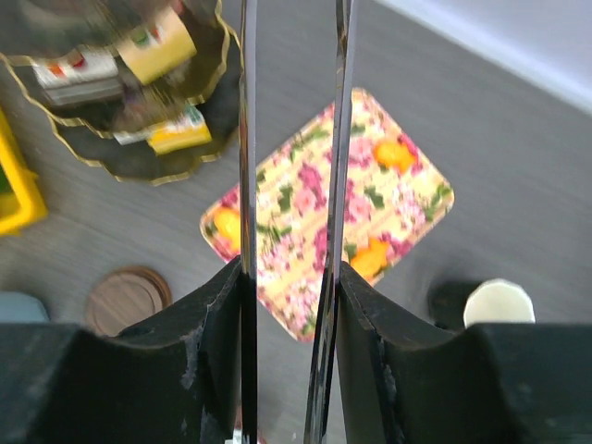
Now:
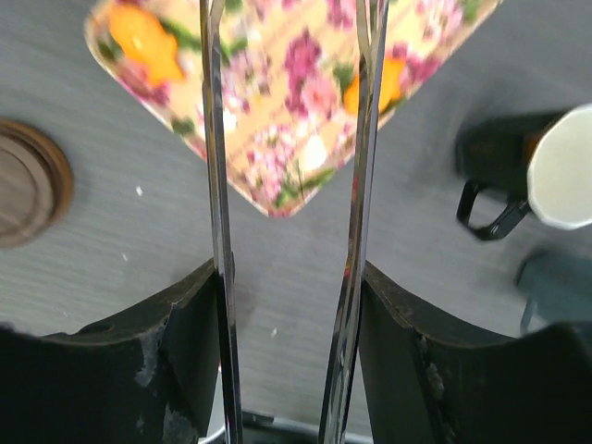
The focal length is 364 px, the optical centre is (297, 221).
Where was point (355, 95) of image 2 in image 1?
[357, 263]
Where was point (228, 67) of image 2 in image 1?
[278, 242]
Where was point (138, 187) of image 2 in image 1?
hidden
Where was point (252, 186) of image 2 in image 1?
[287, 318]
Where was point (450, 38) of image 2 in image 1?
[418, 229]
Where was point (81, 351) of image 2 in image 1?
on the gripper
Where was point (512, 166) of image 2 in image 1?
[457, 315]
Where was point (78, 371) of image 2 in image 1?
on the gripper
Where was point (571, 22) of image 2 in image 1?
[496, 222]
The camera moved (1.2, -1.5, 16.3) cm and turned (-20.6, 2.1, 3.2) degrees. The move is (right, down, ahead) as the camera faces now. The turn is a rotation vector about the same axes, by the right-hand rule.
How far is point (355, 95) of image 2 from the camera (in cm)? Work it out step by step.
Match in image 1: (357, 263)
Lens distortion: small
With the camera's turn undone = (357, 263) rotated by (20.6, -2.1, -3.2) degrees = (343, 127)
Shift in y = 127 - 95 = 32 px
Pixels from centre = 127 - 221 = -94 px
Depth = (focal length · move down - pixels from centre · move ahead) / shift = (364 · (-1.5) - (-94) · 16.3) / 32 = (-546 - (-1532.2)) / 32 = 986.2 / 32 = 30.8 cm
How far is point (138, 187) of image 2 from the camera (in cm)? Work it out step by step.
Match in image 1: hidden, so can't triangulate
Estimated depth ≈ 30.8 cm
